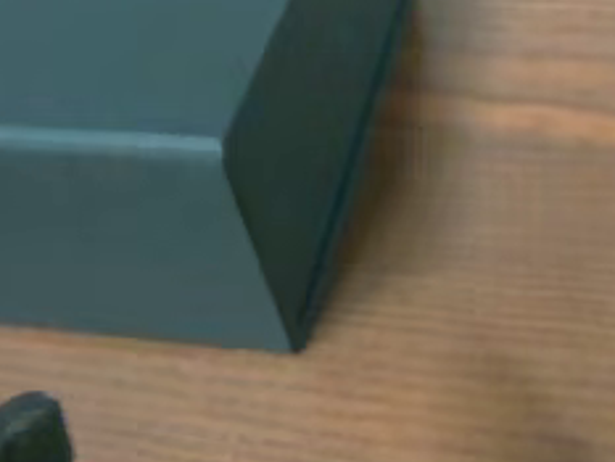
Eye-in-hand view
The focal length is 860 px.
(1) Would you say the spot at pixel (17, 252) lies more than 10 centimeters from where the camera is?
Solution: yes
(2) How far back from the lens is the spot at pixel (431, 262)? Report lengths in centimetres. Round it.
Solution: 25 centimeters
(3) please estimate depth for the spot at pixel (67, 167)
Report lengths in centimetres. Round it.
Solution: 20 centimeters
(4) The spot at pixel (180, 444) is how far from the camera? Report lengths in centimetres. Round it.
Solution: 24 centimeters
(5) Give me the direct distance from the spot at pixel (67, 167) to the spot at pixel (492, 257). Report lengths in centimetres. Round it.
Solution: 12 centimeters
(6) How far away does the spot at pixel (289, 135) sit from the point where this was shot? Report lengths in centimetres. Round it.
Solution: 22 centimeters
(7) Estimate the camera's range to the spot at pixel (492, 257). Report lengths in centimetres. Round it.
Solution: 25 centimeters
